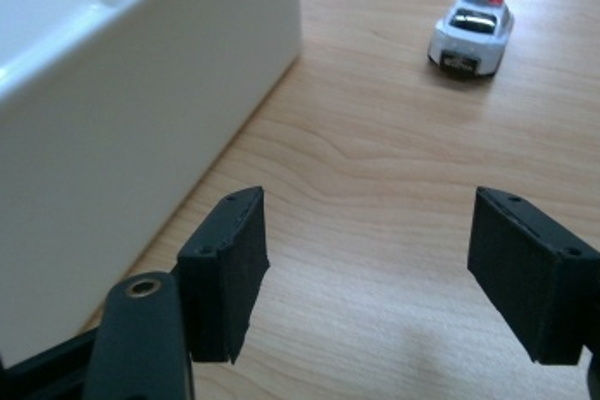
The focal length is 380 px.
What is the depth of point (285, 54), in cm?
22.1
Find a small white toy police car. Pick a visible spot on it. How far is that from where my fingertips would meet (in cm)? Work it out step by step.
Where the fingertips would meet: at (365, 214), depth ≈ 11.2 cm
Small white toy police car: at (471, 33), depth ≈ 19.9 cm
Forward = object depth − fingertip depth = 19.9 − 11.2 = 8.7 cm
Right of the fingertips ≈ 6.4 cm
Down from the fingertips ≈ -9.2 cm
Straight-line distance = √(forward² + right² + down²) = √(8.7² + 6.4² + (-9.2)²) = 14.2 cm
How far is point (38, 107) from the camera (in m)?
0.099
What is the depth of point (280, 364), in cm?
13.7
